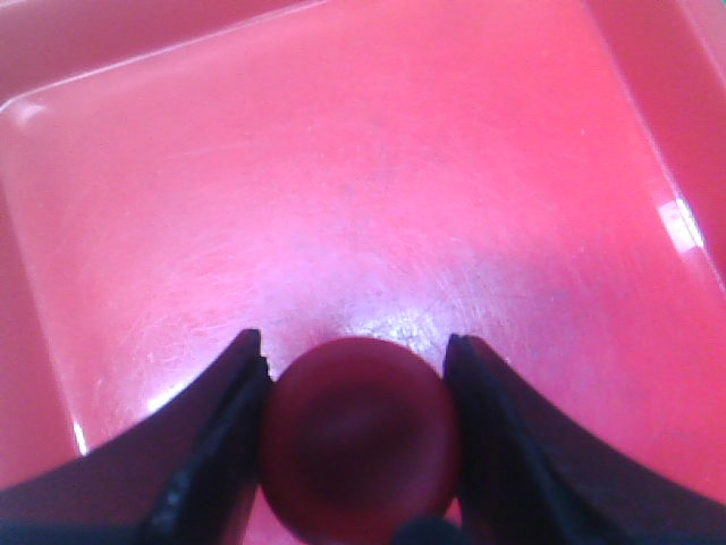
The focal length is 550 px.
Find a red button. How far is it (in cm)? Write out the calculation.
Position in the image: (360, 438)
Endpoints: (260, 441), (458, 441)
Apparent size = 458 − 260 = 198 px
Physical size ≈ 3.7 cm
Depth = focal length × physical size ÷ apparent size = 550 × 3.7 ÷ 198 = 10.3 cm
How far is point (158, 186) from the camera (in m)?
0.19
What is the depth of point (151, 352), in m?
0.18
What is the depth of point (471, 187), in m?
0.20
